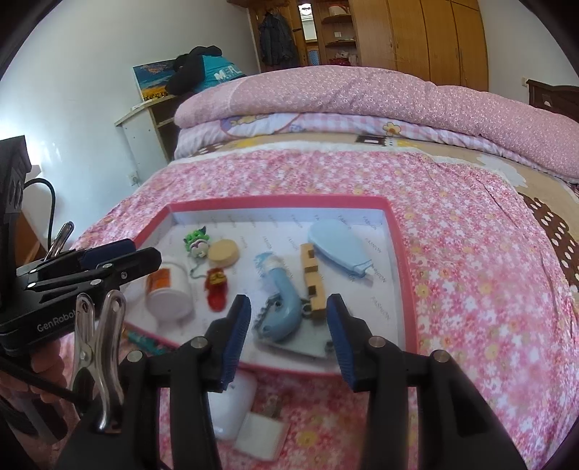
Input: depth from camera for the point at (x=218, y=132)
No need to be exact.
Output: 0.65 metres
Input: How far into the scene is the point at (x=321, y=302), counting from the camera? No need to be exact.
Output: 0.15 metres
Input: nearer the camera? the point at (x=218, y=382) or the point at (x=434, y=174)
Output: the point at (x=218, y=382)
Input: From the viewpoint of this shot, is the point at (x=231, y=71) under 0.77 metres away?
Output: no
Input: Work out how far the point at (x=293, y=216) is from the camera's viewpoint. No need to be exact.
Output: 0.25 metres
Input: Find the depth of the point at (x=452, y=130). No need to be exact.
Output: 0.43 metres
